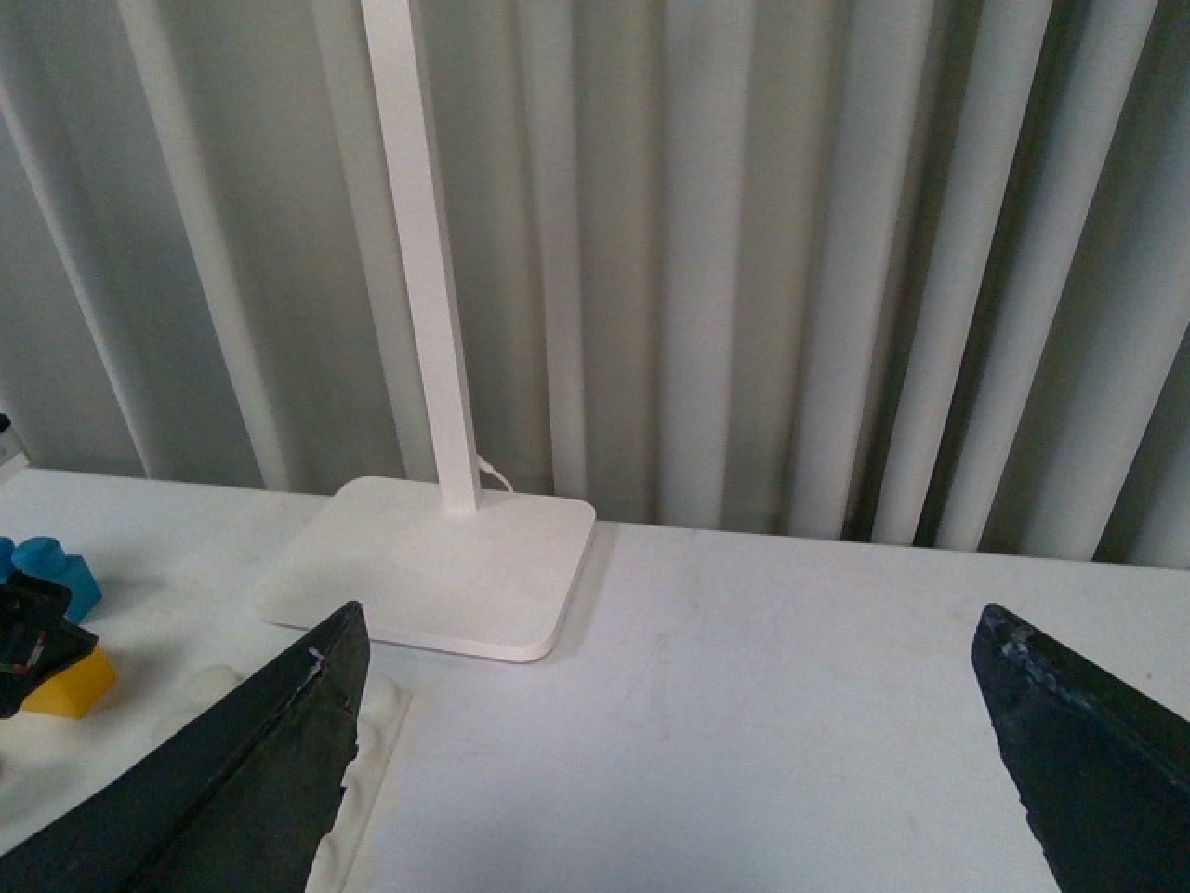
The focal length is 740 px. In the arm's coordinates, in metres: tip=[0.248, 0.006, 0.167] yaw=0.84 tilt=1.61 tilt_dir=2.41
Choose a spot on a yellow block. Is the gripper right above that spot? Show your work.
Yellow block: pixel (71, 693)
Going straight down, the gripper lands: below the picture
Error right in the picture ≈ -0.307 m
Error up in the picture ≈ 0.220 m
Picture right, in the arm's axes = (cos(yaw), sin(yaw)) = (cos(0.84), sin(0.84)) = (0.667, 0.745)
Picture up, in the arm's axes = (-sin(yaw), cos(yaw)) = (-0.745, 0.667)
Move = error right * picture right + error up * picture up = -0.307 * (0.667, 0.745) + 0.220 * (-0.745, 0.667) = (-0.369, -0.082) m
New position = tip + move = (0.248, 0.006) + (-0.369, -0.082) = (-0.121, -0.076) m
Length of the move = sqrt((-0.369)^2 + (-0.082)^2) = 0.378 m
Lined up (within 0.02 m)? 0.378 >= 0.02, so no
